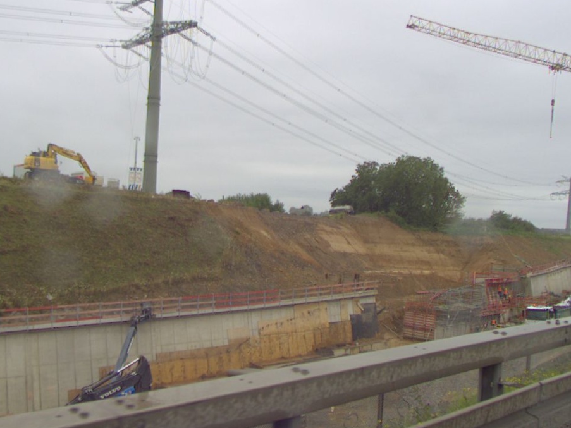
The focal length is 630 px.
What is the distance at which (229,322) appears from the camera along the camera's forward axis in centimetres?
5151

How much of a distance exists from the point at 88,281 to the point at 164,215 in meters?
16.1

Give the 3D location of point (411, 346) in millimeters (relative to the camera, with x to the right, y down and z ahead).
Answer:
(11886, 12327, 62110)

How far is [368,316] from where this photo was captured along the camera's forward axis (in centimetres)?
6686

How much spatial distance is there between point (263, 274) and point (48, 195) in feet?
71.3

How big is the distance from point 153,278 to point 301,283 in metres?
17.6

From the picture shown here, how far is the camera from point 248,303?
52.8 meters

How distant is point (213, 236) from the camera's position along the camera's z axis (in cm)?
6348

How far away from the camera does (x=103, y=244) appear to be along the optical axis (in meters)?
52.5

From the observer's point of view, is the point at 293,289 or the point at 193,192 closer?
the point at 293,289

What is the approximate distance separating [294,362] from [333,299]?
977 centimetres

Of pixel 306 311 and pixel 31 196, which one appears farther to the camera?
pixel 306 311

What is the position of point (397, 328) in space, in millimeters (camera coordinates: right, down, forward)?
(13607, 13683, 80038)

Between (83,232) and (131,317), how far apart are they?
12379 millimetres

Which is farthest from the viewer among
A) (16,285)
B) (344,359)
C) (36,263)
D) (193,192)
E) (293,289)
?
(193,192)

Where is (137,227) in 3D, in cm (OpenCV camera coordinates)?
(-1388, 115, 5780)

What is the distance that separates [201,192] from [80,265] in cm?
2365

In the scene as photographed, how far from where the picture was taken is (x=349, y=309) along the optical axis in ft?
211

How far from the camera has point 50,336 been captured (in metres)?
39.4

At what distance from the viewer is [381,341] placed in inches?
2579

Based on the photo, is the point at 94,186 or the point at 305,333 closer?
the point at 305,333

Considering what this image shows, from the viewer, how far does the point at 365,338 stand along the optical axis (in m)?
65.4

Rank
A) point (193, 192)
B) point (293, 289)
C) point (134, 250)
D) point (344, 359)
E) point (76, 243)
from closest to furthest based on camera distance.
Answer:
point (76, 243) < point (134, 250) < point (344, 359) < point (293, 289) < point (193, 192)
